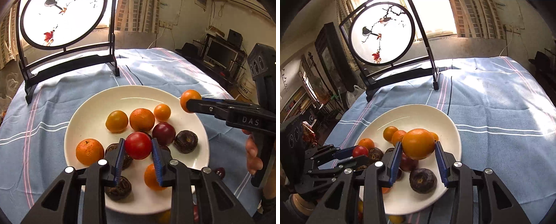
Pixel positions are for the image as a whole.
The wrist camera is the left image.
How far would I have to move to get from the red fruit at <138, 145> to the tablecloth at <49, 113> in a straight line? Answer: 9.6 inches.
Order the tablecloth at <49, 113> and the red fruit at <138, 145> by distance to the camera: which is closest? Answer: The red fruit.
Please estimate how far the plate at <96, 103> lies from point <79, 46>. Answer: 9.9 inches.
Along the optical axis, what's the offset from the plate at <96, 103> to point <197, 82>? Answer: 7.0 inches.
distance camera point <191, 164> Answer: 6.3 inches.
